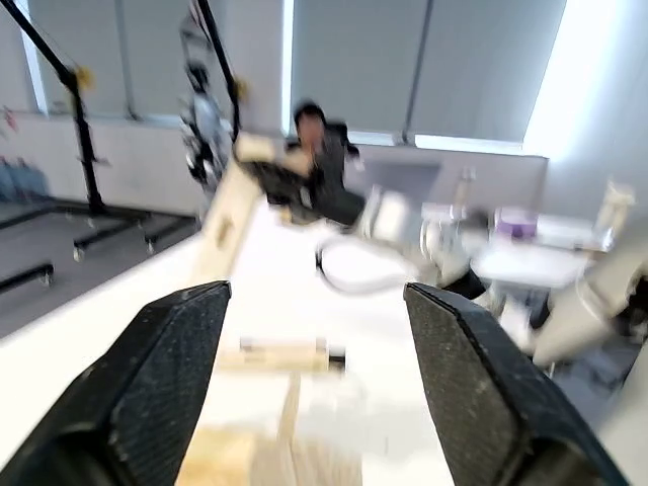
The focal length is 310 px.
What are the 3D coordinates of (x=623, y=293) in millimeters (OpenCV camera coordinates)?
(272, 26, 278)

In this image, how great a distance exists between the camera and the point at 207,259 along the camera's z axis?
0.984 feet

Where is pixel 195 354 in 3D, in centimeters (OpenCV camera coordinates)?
(-3.2, 2.2, 7.5)

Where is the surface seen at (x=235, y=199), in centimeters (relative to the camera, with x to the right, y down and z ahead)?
(-8.6, -6.3, 29.5)

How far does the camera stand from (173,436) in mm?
66

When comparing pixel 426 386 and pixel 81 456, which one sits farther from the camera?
pixel 426 386

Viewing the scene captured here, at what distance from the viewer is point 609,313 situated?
0.29 metres

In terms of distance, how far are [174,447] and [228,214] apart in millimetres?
256

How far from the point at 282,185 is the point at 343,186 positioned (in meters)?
0.06

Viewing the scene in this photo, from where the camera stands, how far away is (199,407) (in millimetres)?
81

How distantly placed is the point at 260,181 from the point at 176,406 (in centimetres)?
25.3

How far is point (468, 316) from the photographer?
2.65 inches

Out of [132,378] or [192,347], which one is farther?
[192,347]

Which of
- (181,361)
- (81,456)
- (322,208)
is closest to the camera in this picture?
(81,456)

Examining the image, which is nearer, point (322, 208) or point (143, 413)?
point (143, 413)

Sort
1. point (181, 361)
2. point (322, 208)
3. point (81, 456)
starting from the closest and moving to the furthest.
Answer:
point (81, 456)
point (181, 361)
point (322, 208)

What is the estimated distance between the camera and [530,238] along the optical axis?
39.20 inches

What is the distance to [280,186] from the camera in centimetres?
29.4

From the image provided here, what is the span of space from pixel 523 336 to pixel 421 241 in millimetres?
186

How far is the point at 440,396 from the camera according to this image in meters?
0.07

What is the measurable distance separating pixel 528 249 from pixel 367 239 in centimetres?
87.1

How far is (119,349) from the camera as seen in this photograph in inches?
2.30

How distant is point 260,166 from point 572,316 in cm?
34.7
